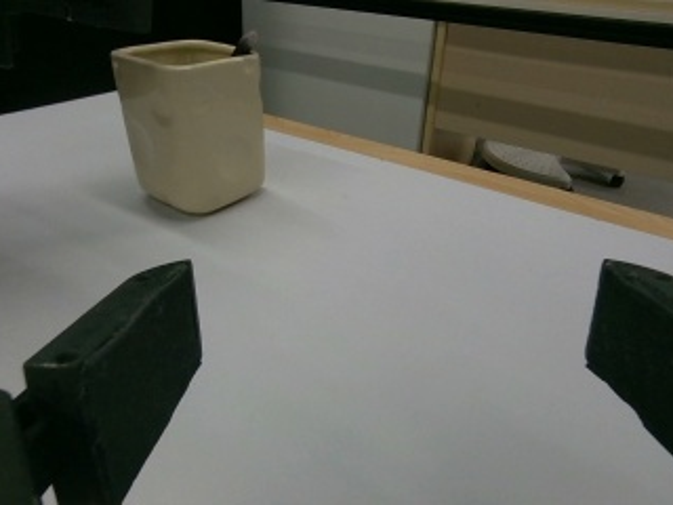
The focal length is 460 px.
Input: Distance of the surface at column 577, row 142 from the lens?
A) 219.2 centimetres
B) 131.7 centimetres
C) 79.1 centimetres
Output: B)
Input: Which has the larger depth value, the surface at column 242, row 226 or the surface at column 638, row 455?
A) the surface at column 242, row 226
B) the surface at column 638, row 455
Output: A)
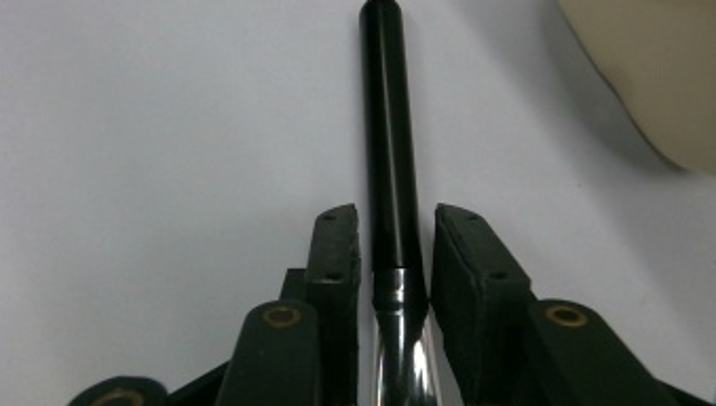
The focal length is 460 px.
Input: Distance of the surface at column 550, row 155 from the lens?
A) 12.3 centimetres
B) 48.6 centimetres
C) 96.7 centimetres
D) 24.5 centimetres
Output: A)
Input: Which has the larger depth value, the surface at column 708, row 30 or the surface at column 539, row 269?
A) the surface at column 708, row 30
B) the surface at column 539, row 269
Output: B)
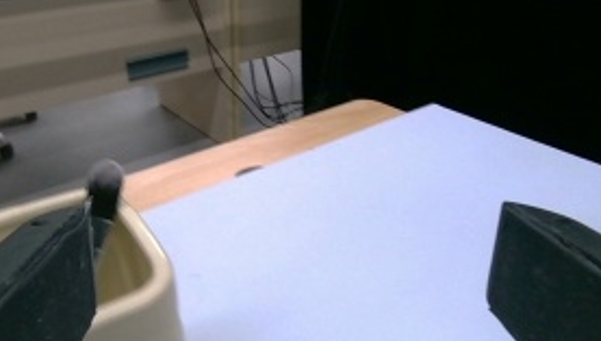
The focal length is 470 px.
Input: Distance of the surface at column 87, row 144 from the lens?
A) 351.8 centimetres
B) 181.9 centimetres
C) 94.0 centimetres
Output: B)
Input: Which has the larger depth value, the surface at column 224, row 31 or the surface at column 222, row 313?
A) the surface at column 222, row 313
B) the surface at column 224, row 31
Output: B)
